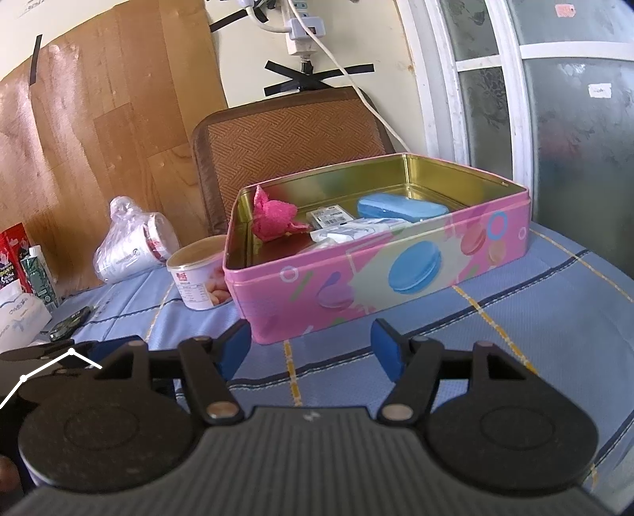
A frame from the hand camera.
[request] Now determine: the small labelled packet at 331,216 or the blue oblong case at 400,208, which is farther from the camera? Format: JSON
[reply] {"value": "small labelled packet"}
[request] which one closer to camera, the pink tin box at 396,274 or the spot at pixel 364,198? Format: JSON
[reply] {"value": "pink tin box at 396,274"}
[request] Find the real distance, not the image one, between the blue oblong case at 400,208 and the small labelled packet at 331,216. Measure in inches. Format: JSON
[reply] {"value_in": 4.8}
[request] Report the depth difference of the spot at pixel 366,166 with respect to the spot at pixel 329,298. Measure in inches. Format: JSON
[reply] {"value_in": 10.7}
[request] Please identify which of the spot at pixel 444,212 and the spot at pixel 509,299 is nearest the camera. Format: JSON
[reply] {"value": "spot at pixel 509,299"}
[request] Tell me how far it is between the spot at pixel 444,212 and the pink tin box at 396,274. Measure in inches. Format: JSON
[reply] {"value_in": 4.7}
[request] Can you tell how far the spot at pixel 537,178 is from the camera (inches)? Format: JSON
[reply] {"value_in": 14.3}
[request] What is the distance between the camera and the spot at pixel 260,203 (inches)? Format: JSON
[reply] {"value_in": 16.3}
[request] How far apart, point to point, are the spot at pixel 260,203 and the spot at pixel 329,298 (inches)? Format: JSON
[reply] {"value_in": 9.2}
